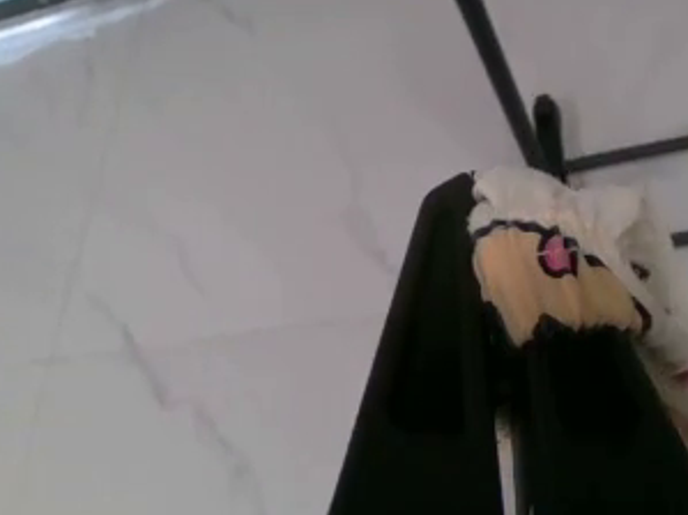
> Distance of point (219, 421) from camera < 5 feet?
Yes.
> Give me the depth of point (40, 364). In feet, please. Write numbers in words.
Four feet.
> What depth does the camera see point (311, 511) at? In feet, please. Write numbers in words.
Three feet.
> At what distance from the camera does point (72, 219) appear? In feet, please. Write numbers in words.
Five feet.
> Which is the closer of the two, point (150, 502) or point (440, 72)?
Point (150, 502).
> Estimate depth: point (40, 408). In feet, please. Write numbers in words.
Four feet.
